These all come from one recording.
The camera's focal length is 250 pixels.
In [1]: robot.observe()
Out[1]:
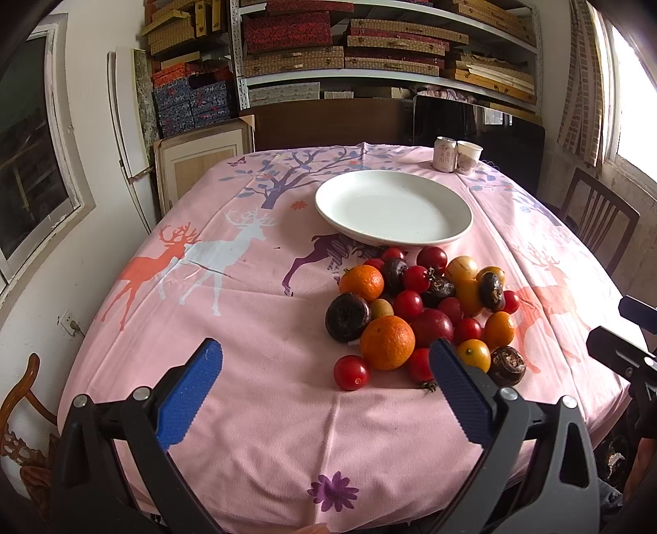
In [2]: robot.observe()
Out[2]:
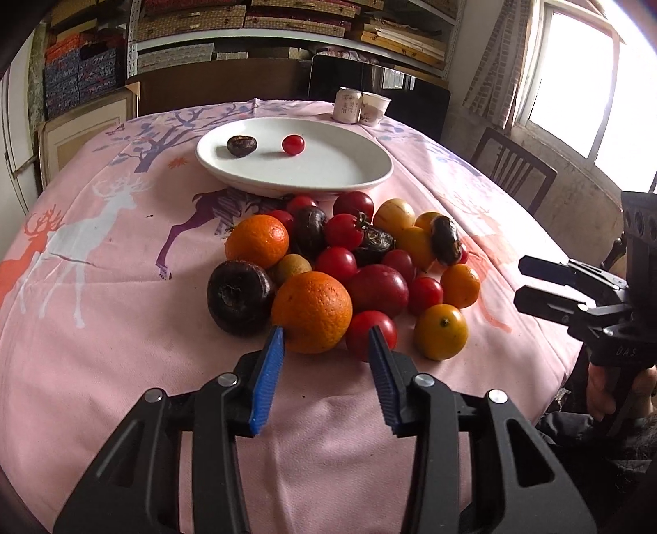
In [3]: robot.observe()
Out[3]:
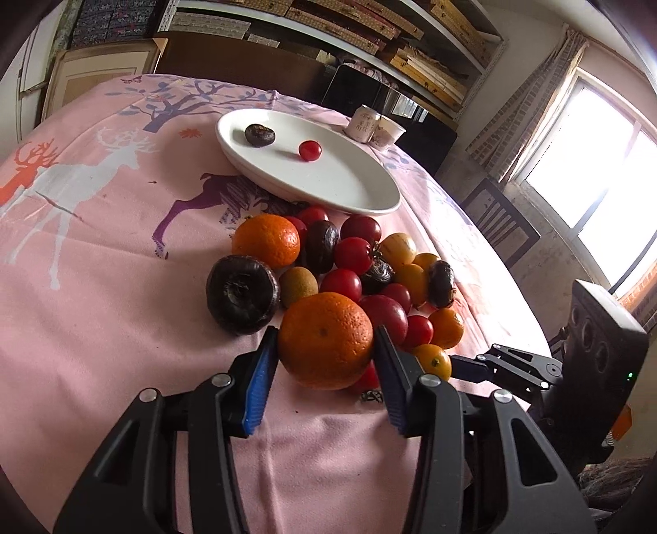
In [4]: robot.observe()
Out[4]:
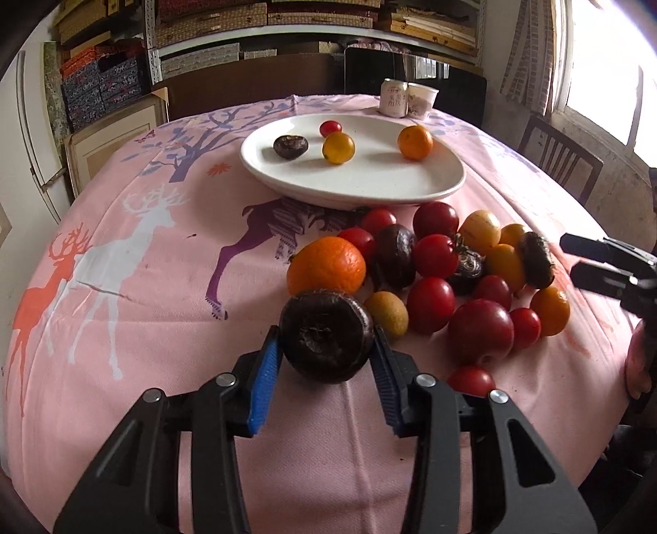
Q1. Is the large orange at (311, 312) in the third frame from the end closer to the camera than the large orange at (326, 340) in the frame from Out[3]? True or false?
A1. false

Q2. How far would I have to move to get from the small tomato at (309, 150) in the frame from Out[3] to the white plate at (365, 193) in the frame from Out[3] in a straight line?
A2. 3.8 inches

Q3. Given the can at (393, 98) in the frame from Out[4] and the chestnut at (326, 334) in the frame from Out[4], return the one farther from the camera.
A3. the can

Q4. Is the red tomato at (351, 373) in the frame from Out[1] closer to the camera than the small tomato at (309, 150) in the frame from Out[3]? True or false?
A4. true

